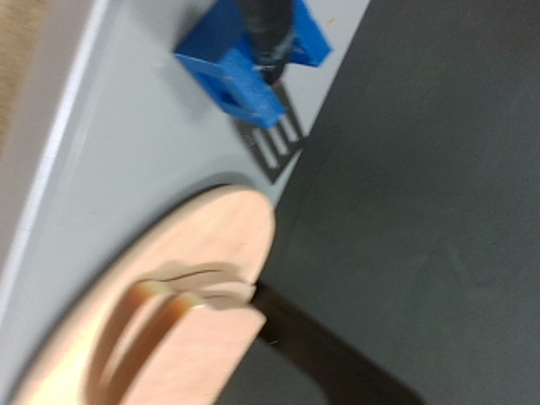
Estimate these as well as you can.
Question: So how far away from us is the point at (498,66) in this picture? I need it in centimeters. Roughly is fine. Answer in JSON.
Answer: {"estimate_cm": 45}

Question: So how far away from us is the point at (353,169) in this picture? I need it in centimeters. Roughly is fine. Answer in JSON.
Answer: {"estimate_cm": 51}

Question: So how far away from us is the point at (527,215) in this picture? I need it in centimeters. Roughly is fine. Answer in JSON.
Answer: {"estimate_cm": 42}

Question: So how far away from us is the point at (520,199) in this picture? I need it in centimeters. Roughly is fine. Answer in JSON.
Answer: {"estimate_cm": 43}

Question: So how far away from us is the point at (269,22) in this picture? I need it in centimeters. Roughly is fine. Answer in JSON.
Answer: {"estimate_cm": 19}

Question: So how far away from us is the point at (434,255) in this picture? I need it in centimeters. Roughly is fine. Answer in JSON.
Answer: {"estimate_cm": 46}

